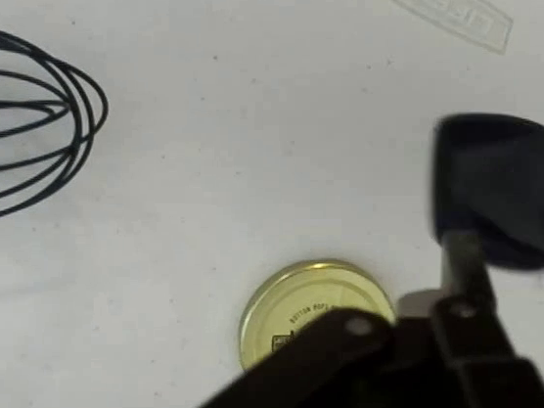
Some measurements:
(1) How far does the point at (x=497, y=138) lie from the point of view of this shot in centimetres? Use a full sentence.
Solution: The depth of the point at (x=497, y=138) is 30.0 cm.
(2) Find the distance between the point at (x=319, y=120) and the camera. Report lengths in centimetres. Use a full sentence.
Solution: From the lens, the point at (x=319, y=120) is about 29.2 cm away.
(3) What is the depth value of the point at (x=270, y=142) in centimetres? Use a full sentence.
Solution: The camera sees the point at (x=270, y=142) at a depth of 29.1 cm.
